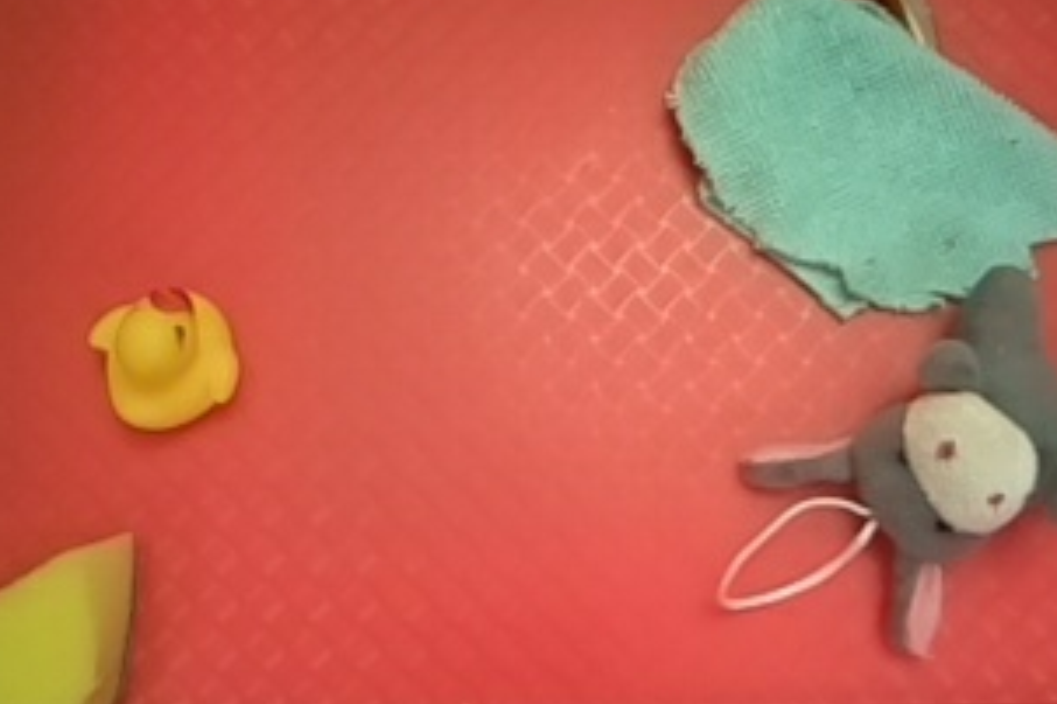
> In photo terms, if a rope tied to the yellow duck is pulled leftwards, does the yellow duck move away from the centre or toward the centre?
away from the centre
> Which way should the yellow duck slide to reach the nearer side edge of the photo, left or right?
left
